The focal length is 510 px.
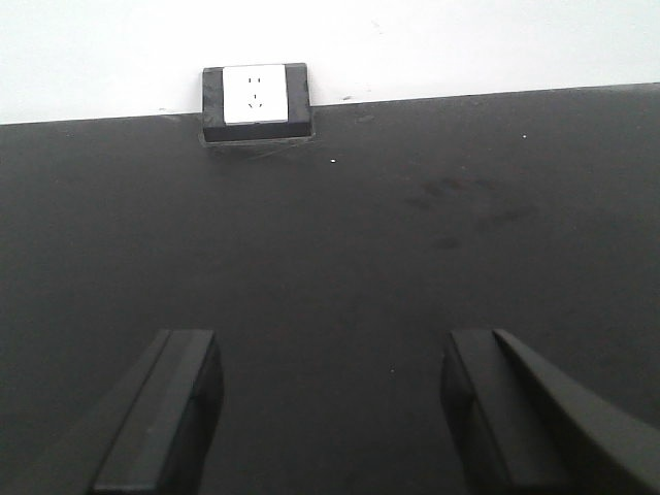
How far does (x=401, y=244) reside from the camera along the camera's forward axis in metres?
0.53

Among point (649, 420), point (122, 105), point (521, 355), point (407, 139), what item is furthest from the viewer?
point (122, 105)

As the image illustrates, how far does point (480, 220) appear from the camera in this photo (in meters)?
0.56

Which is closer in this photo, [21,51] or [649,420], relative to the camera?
[649,420]

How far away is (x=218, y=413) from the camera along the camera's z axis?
126mm

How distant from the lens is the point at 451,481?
35.1 cm

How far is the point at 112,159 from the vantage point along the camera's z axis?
2.206ft

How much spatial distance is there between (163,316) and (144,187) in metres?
0.21

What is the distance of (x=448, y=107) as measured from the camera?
2.450ft

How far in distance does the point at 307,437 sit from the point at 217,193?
32.8 centimetres

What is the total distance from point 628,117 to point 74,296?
72.8 centimetres

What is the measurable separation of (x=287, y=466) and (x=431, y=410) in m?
0.12

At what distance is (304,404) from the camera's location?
1.305 ft

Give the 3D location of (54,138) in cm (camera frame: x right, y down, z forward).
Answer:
(-38.2, -12.9, 71.3)

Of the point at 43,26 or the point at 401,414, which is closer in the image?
the point at 401,414

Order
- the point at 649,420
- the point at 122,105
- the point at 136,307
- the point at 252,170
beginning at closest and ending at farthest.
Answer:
the point at 649,420 < the point at 136,307 < the point at 252,170 < the point at 122,105

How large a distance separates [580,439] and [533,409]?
1.5cm

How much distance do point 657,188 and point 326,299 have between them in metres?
0.41

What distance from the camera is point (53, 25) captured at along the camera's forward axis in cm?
66.3

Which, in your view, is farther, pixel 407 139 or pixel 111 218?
pixel 407 139

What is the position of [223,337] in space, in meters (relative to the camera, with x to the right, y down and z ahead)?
(-0.093, 0.094, 0.449)

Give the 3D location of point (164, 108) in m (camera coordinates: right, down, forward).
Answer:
(-0.243, -0.181, 0.755)

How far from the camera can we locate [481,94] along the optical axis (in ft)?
2.54
